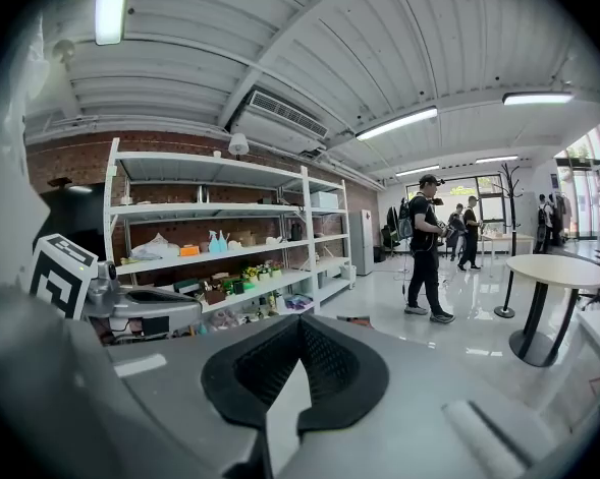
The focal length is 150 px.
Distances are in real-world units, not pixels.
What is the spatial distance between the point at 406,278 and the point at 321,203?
2.35 metres

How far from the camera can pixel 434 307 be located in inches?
50.13

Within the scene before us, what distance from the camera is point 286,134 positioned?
194.8cm

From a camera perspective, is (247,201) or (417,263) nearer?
(417,263)

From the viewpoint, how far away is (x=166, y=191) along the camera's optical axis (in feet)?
4.51

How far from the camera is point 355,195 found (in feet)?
14.13

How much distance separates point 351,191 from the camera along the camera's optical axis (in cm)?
419.5

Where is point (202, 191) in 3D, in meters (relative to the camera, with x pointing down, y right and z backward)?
(-0.429, -0.865, -1.213)

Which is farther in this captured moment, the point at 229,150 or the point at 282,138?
the point at 282,138

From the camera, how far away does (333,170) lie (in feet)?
10.46

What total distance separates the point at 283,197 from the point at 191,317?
2.35m

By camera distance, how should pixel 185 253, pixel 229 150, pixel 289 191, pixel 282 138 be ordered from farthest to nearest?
pixel 289 191 → pixel 282 138 → pixel 229 150 → pixel 185 253

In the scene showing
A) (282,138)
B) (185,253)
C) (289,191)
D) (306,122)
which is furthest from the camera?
(289,191)

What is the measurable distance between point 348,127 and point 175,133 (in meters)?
2.38

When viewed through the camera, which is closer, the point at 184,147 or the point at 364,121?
the point at 184,147

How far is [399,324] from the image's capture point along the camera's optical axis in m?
1.38

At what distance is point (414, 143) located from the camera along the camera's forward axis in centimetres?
258.7

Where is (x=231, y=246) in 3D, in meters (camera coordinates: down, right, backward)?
(0.063, -0.633, -1.363)

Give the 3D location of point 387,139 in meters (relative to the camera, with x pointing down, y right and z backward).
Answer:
(-2.036, 1.757, -2.573)

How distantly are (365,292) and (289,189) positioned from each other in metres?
2.14

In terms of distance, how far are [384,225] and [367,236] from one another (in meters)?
2.83

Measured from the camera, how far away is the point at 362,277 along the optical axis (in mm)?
3230

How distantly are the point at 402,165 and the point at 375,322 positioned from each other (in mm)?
3897
